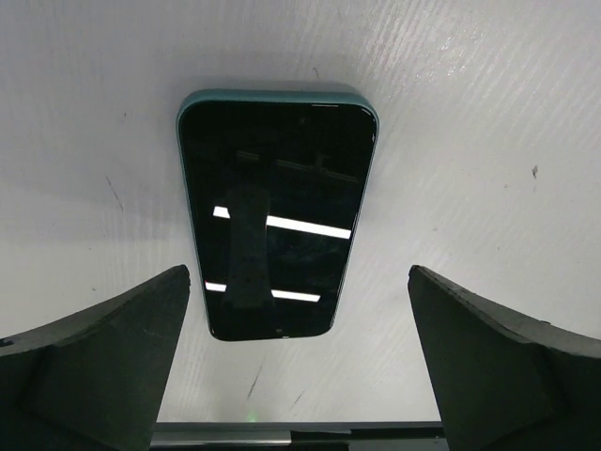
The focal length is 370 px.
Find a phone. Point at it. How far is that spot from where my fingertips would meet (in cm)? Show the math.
Where the fingertips would meet: pixel (298, 273), depth ≈ 14.9 cm
Phone: pixel (276, 162), depth ≈ 13.8 cm
Ahead = object depth − fingertip depth = 13.8 − 14.9 = -1.1 cm
Right of the fingertips ≈ -0.8 cm
Down from the fingertips ≈ -4.3 cm
Straight-line distance = √(ahead² + right² + down²) = √((-1.1)² + (-0.8)² + (-4.3)²) = 4.5 cm
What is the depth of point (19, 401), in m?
0.061
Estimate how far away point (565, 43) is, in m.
0.129
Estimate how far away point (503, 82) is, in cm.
13.6
